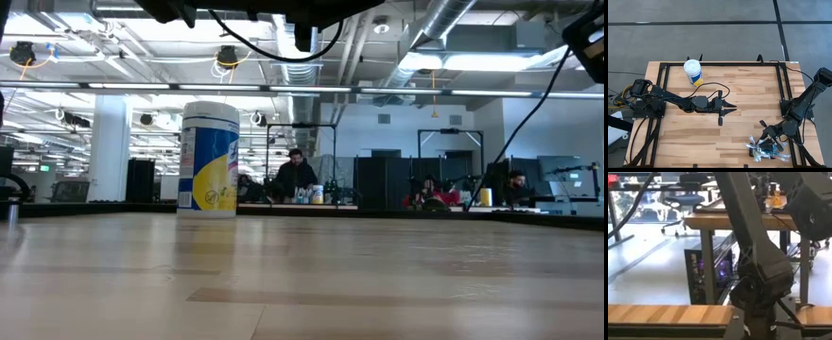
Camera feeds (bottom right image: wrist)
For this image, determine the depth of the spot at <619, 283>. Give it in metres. 3.29 metres
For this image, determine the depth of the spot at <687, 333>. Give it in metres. 0.59 metres
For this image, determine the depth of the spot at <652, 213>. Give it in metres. 4.80 metres
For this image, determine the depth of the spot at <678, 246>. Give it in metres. 4.40 metres
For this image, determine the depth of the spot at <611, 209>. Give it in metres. 4.52 metres
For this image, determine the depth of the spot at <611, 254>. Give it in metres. 4.27 metres
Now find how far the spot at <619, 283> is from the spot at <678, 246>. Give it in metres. 1.25 metres
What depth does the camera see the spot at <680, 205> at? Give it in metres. 4.53 metres
